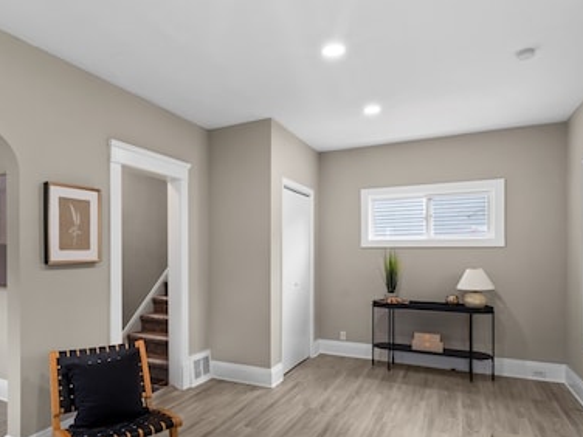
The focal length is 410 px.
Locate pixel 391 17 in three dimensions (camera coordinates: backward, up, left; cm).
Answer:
(-263, 116, -56)

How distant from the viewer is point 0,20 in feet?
7.58

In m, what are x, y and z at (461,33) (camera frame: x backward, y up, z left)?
(-2.86, 1.14, -1.03)

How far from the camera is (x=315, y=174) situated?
5602mm

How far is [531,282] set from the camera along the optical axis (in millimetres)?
4831

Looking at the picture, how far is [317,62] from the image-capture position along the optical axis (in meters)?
3.15

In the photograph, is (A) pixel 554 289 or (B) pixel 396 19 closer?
(B) pixel 396 19

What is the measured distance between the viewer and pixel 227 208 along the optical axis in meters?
4.41

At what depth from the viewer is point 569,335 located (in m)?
4.55

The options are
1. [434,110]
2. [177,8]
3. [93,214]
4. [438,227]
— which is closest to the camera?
[177,8]

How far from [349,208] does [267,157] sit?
5.63 feet

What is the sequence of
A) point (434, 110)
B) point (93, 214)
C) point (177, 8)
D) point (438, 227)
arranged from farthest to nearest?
point (438, 227) > point (434, 110) > point (93, 214) > point (177, 8)

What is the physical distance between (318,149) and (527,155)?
231 cm

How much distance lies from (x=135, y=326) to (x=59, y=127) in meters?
2.95

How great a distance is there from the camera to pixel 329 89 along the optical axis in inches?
143

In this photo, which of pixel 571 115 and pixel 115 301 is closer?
pixel 115 301

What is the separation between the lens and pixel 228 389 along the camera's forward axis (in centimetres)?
392

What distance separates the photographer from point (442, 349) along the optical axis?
4.78 m

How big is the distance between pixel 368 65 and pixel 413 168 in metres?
2.34

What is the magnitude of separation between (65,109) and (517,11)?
9.50 ft

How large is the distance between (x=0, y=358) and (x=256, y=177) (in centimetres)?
303

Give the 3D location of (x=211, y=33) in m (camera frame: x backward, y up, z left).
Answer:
(-2.64, 1.16, 0.53)

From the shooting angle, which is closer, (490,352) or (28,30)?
(28,30)
